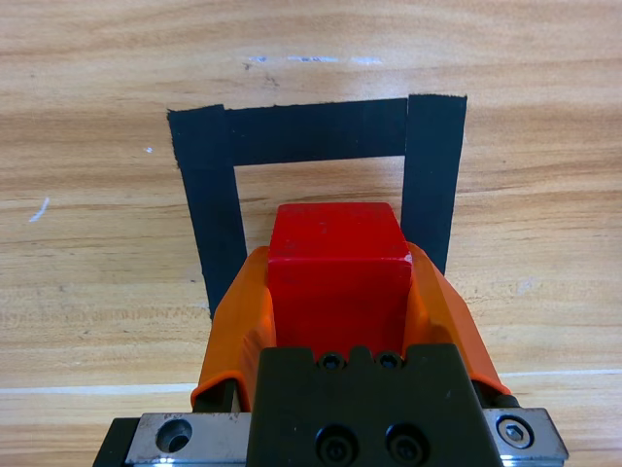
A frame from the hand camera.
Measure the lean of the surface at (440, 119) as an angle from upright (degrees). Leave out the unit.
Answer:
90
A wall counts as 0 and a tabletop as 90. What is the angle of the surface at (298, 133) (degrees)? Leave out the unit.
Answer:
90
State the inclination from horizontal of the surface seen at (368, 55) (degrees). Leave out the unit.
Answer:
0
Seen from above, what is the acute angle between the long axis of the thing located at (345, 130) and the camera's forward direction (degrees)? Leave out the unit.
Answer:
86
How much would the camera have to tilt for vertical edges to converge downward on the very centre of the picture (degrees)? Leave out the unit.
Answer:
26
